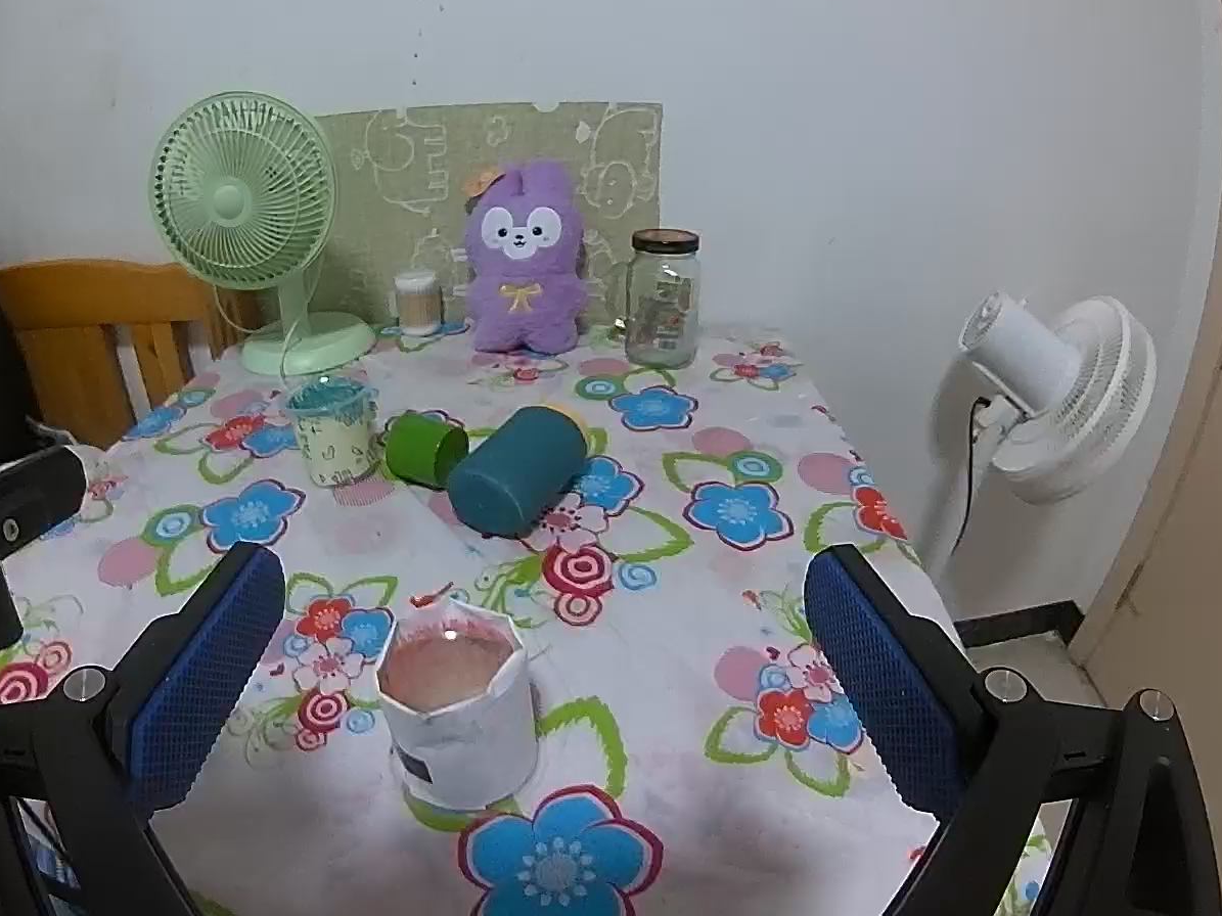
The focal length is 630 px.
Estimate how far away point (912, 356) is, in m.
0.797
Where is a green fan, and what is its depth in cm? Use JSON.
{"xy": [242, 182], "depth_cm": 56.0}
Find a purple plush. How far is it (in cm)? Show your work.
Location: (527, 293)
Opposite edges: (522, 166), (528, 346)
Size in pixels = √((528 − 522)² + (346 − 166)²) = 180 px
Physical size ≈ 21.7 cm
Depth = focal length × physical size / size in pixels = 630 × 21.7 / 180 = 76.0 cm
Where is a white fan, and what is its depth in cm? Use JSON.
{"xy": [1078, 380], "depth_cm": 56.1}
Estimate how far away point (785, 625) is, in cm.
33.1
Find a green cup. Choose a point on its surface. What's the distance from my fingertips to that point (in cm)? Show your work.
Where the fingertips would meet: at (548, 543), depth ≈ 12.9 cm
Green cup: at (424, 450), depth ≈ 46.0 cm
Ahead = object depth − fingertip depth = 46.0 − 12.9 = 33.1 cm
Right of the fingertips ≈ -8.8 cm
Down from the fingertips ≈ 2.3 cm
Distance = √(ahead² + right² + down²) = √(33.1² + (-8.8)² + 2.3²) = 34.3 cm
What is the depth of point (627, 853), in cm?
21.0
